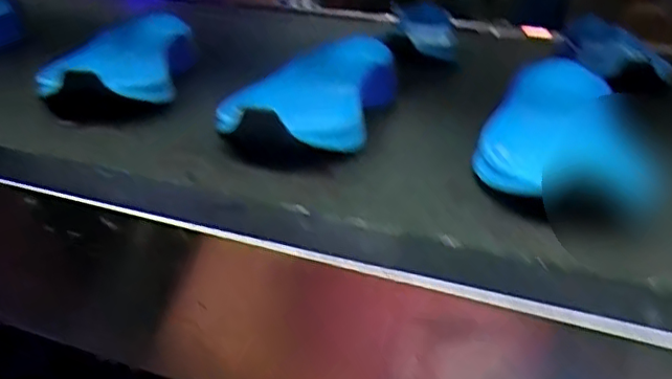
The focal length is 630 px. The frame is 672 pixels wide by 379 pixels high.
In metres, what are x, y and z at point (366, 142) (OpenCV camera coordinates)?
(0.021, -0.031, 0.423)

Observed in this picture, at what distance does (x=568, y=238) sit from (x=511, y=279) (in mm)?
65

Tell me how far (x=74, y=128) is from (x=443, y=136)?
0.27m

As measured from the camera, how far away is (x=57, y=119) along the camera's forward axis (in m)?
0.47

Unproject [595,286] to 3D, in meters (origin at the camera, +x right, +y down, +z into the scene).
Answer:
(0.107, 0.040, 0.258)

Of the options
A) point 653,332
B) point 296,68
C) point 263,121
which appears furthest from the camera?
point 296,68

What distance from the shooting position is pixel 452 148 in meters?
0.47

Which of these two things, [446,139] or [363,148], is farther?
[446,139]

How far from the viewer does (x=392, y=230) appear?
0.981ft

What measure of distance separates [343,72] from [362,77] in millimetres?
17

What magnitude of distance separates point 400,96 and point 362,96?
0.259 ft

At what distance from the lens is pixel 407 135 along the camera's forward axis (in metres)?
0.46

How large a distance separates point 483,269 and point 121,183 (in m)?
0.21

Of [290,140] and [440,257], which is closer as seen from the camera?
[440,257]

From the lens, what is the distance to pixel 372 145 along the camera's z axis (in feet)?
1.39

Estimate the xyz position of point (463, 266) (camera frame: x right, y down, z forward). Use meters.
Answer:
(0.056, 0.034, 0.275)

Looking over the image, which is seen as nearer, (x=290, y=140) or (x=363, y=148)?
(x=290, y=140)

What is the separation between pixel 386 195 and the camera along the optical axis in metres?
0.36

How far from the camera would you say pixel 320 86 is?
44.9cm

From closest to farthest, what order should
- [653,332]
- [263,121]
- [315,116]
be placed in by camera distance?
[653,332], [263,121], [315,116]

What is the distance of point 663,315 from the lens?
0.24 meters

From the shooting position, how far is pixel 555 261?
0.28 meters

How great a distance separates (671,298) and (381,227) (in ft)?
0.41
